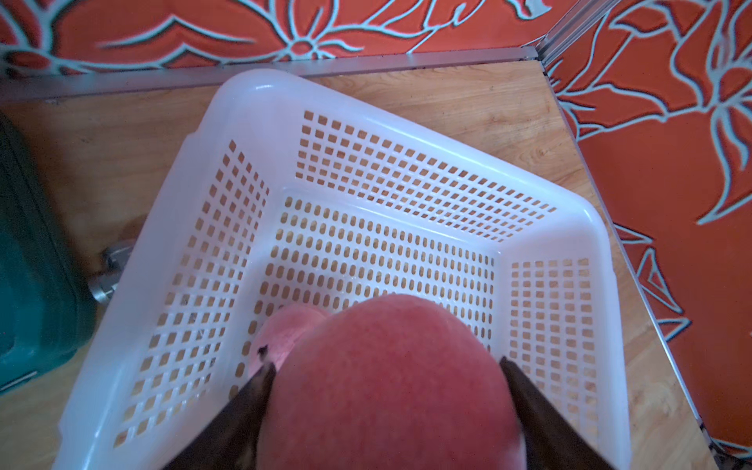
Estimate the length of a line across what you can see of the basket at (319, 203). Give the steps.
True size ≈ 36.4 cm
Opposite edges: (124, 270), (612, 268)
Size in pixels = √((612 - 124)² + (270 - 268)²) = 488 px
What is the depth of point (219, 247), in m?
0.181
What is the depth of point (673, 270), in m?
0.435
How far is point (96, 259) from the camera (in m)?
0.204
